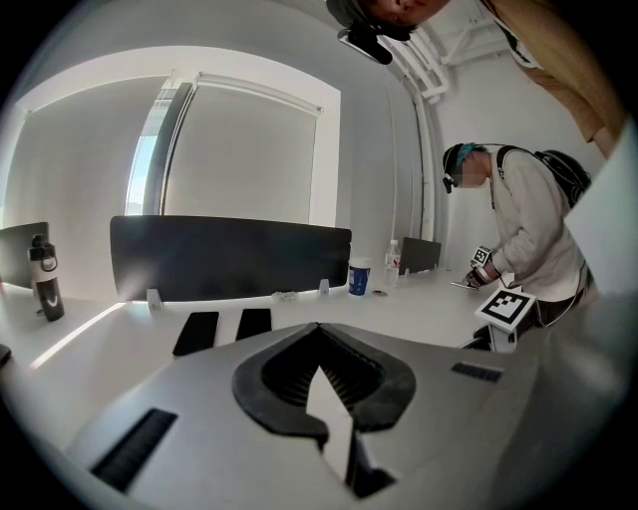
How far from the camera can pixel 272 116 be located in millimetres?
613

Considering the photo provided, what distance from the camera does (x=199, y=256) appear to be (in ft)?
1.12

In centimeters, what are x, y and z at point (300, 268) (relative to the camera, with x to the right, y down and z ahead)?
(-6.2, 5.6, 50.3)

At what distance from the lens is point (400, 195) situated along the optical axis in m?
1.00

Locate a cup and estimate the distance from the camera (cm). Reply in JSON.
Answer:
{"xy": [359, 278], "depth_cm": 52.5}

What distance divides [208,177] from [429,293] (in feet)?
3.72

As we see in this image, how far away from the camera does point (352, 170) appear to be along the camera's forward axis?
0.71 m

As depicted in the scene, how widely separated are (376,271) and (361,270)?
1.491 ft

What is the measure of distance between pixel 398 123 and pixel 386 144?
16.26 inches

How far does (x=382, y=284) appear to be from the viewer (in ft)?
2.37

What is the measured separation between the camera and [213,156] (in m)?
0.51

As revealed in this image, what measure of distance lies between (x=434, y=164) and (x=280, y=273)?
1.83 m

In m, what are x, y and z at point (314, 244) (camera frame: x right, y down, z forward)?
(-0.015, -0.025, 0.517)

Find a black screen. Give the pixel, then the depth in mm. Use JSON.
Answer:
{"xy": [230, 256], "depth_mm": 385}

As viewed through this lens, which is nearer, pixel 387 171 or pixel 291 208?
pixel 291 208

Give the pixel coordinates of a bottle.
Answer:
(45,274)

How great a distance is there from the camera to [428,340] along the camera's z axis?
0.949 ft

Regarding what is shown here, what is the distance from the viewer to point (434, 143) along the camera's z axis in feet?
4.11

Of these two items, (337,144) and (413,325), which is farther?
(337,144)
